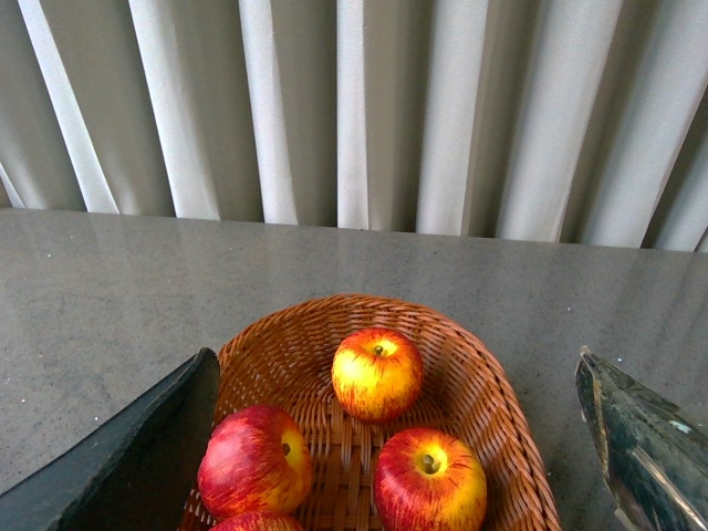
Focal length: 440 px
Range to the point at x=189, y=424?
[A] 84 mm
[B] 165 mm
[A]

Looking at this photo, what's the depth of the point at x=70, y=263?
[A] 624 mm
[B] 1289 mm
[A]

At what distance from the camera does the point at x=266, y=65 appear?
[A] 309 mm
[B] 568 mm
[B]

